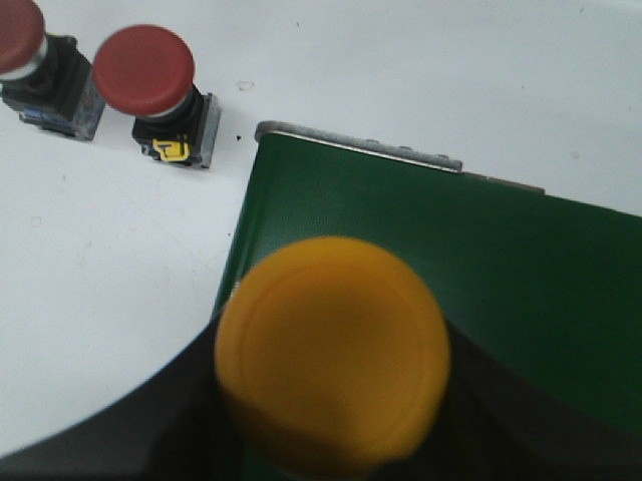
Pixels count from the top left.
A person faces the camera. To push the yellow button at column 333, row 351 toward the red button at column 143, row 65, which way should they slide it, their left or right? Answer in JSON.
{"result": "right"}
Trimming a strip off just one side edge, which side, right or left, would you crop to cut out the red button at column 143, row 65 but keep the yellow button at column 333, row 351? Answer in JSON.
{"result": "left"}
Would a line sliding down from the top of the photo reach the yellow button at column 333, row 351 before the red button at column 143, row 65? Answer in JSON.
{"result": "no"}
